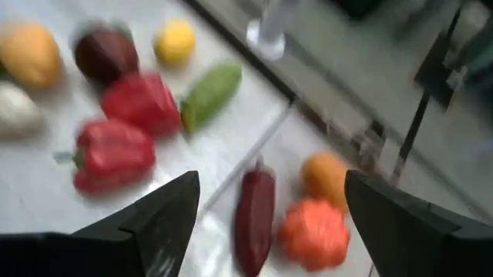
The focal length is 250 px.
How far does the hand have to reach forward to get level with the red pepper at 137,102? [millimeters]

171 mm.

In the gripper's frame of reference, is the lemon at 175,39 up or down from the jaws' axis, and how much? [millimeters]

66 mm up.

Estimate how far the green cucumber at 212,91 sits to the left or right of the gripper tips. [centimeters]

6 cm to the left.

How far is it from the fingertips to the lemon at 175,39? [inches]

12 in.

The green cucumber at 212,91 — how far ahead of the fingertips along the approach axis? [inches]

9 in.

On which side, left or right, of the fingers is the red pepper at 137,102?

Left.

